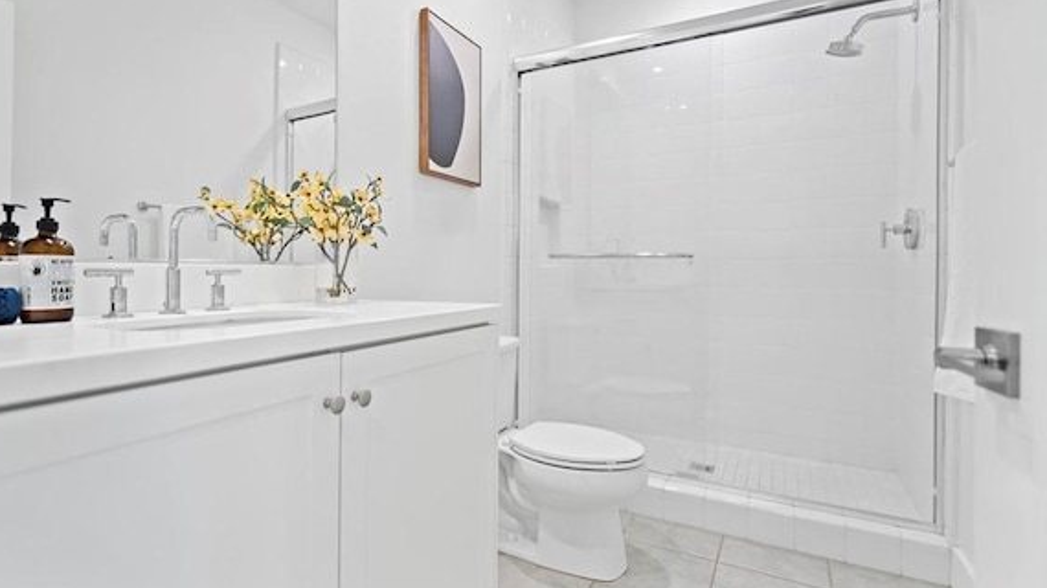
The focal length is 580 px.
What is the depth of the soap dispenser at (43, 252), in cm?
96.3
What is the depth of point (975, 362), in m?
0.585
